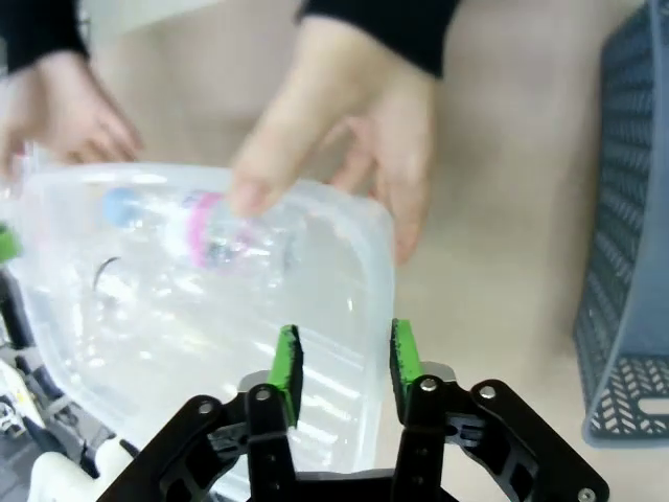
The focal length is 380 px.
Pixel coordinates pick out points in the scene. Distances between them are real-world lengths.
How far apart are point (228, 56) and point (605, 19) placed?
0.346 meters

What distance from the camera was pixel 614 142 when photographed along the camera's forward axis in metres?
0.215

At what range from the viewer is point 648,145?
0.508ft

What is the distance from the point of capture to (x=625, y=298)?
18.0cm

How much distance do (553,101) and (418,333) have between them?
9.63 inches

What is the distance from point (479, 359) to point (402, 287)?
0.107m

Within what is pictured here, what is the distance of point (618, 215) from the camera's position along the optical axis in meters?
0.209

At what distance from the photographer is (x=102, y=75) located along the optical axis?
38.6 cm

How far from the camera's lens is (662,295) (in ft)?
0.846

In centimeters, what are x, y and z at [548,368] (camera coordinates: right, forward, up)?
(21.1, 32.4, -10.9)

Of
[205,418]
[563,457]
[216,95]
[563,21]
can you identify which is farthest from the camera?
[216,95]

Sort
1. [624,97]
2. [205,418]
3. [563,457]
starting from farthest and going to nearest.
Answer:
1. [624,97]
2. [205,418]
3. [563,457]

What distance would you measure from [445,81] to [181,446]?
0.298m

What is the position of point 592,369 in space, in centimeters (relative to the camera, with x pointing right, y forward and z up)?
(18.6, 22.2, -8.0)

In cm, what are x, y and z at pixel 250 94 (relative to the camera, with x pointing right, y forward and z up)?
(-8.1, 33.3, 15.7)

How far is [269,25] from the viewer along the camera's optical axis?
11.87 inches

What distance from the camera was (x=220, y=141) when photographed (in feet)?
1.187

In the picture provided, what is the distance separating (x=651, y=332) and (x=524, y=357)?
0.457ft

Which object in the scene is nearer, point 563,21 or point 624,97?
point 624,97

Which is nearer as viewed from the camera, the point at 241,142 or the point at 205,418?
the point at 205,418

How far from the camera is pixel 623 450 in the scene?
12.50 inches

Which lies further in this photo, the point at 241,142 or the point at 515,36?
the point at 241,142

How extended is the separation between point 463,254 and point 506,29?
196 mm
